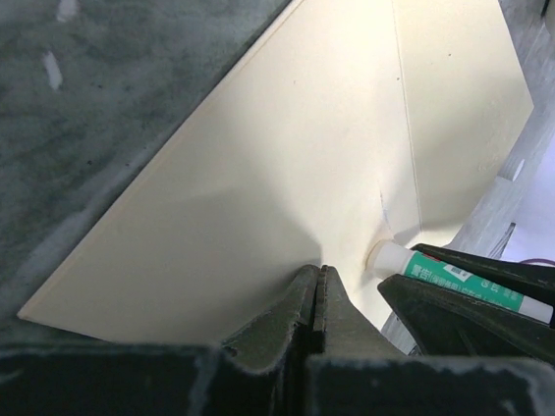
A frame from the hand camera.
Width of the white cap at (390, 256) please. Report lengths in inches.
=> 0.6 in.
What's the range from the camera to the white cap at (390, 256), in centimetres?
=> 18.5 cm.
